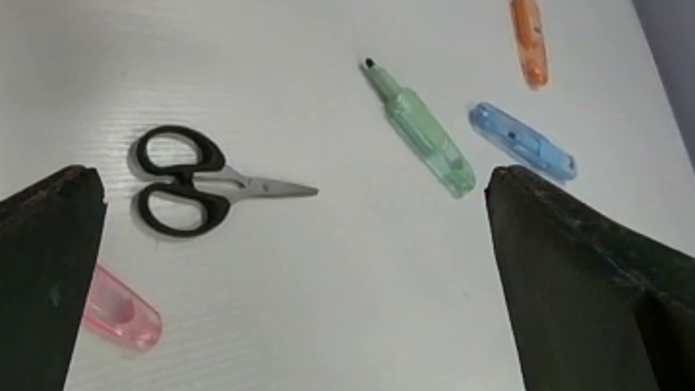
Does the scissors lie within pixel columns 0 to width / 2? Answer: Yes
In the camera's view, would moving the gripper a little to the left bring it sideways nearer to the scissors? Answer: Yes
